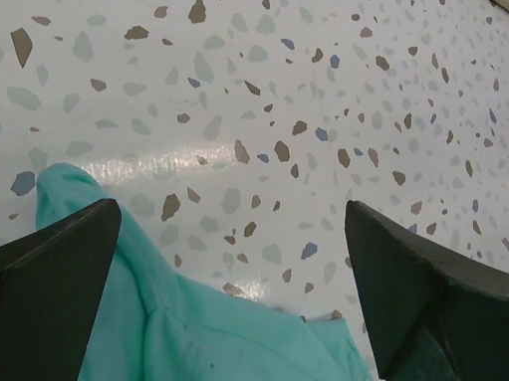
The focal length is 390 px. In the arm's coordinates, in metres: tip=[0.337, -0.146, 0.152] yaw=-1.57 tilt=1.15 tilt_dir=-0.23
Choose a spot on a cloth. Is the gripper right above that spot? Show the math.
Cloth: at (164, 326)
Spot straight below the gripper: (144, 225)
Gap right in the picture ≈ 0.006 m
Gap up in the picture ≈ -0.059 m
Picture right, in the arm's axes = (cos(yaw), sin(yaw)) = (cos(-1.57), sin(-1.57)) = (0.001, -1.000)
Picture up, in the arm's axes = (-sin(yaw), cos(yaw)) = (1.000, 0.001)
Move = gap right × picture right + gap up × picture up = 0.006 × (0.001, -1.000) + (-0.059) × (1.000, 0.001) = (-0.059, -0.006) m
Target = tip + move = (0.337, -0.146) + (-0.059, -0.006) = (0.278, -0.152) m
Length of the move = √((-0.059)² + (-0.006)²) = 0.059 m
Lined up (within 0.02 m)? 0.059 ≥ 0.02, so no
